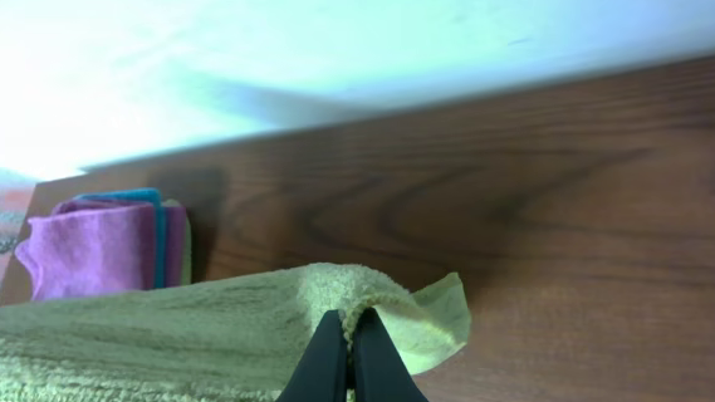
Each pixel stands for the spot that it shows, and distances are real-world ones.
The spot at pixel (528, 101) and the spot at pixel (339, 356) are 32.4 centimeters apart.
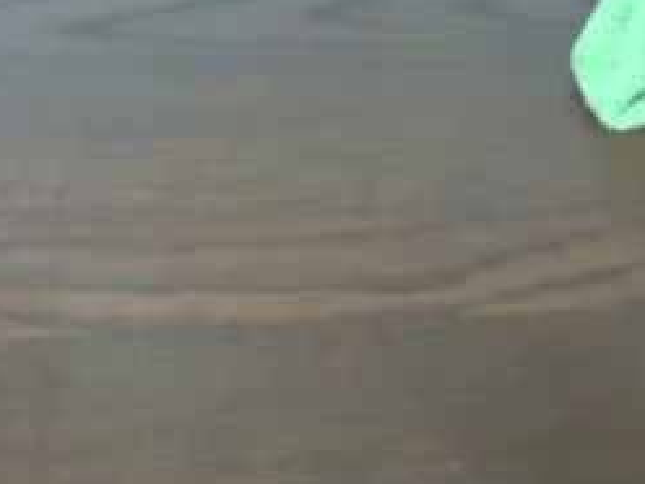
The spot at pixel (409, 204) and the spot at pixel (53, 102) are 19.5 centimeters apart.
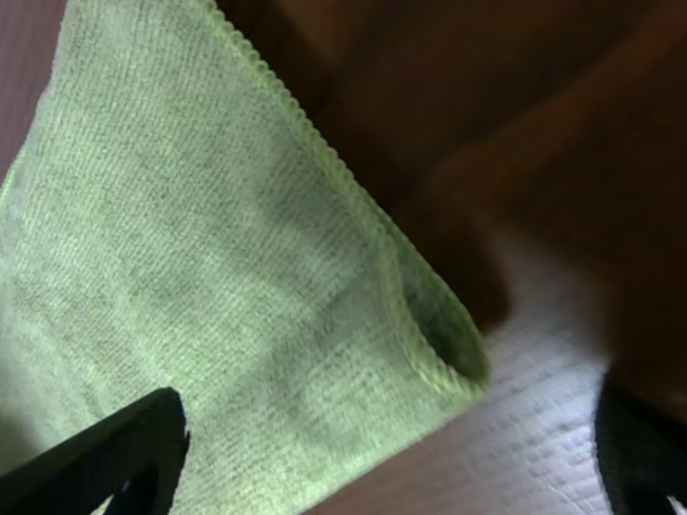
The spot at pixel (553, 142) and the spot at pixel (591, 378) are 4.9 centimeters apart.
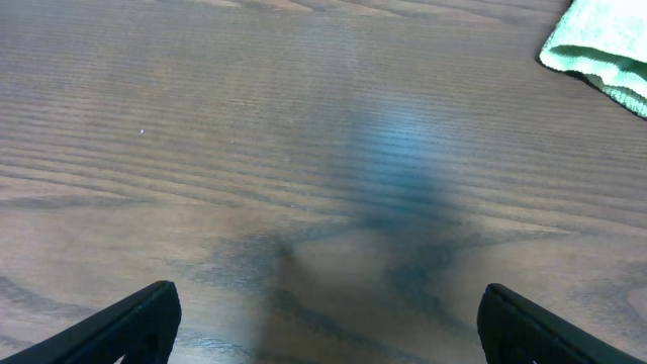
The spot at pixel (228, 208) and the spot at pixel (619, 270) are 23.0 centimeters apart.
